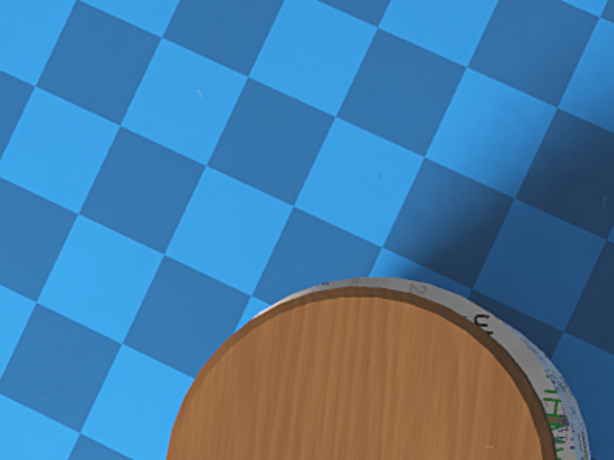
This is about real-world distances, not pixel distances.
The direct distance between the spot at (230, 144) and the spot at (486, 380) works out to one hundred forty millimetres.
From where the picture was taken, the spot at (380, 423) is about three hundred thirty-seven millimetres away.
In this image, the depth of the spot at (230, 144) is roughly four hundred fifty-six millimetres.
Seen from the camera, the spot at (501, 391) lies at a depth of three hundred thirty-three millimetres.
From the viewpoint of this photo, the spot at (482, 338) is three hundred thirty-six millimetres away.
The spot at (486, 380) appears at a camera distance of three hundred thirty-four millimetres.
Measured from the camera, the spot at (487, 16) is four hundred forty-seven millimetres away.
